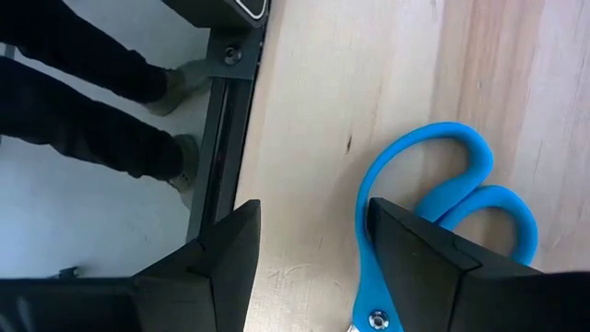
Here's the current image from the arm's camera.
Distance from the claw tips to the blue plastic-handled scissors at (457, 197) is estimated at 0.045 m.
